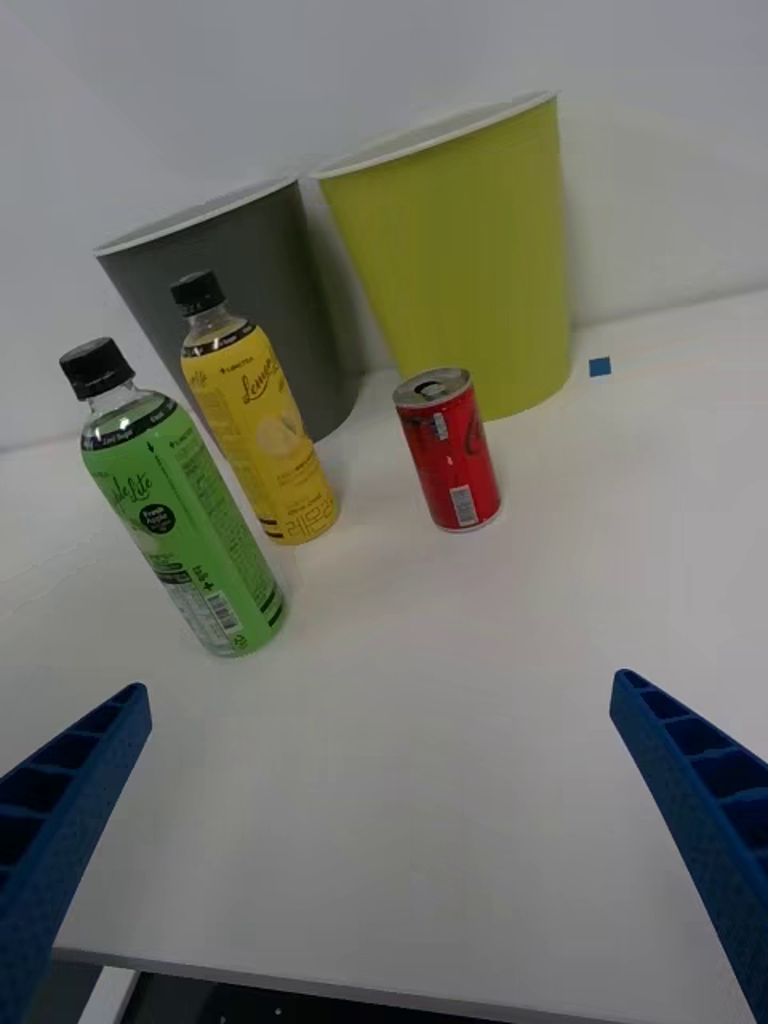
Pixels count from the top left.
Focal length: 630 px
Grasp planning: width of the light green bin at 464,240? I need it in millimeters.
About 167mm.
Am I right that the green bottle at 148,460 is wider than 100mm?
No.
Planning a pinch grasp: is the red can narrower than the 20mm finger gap?
No.
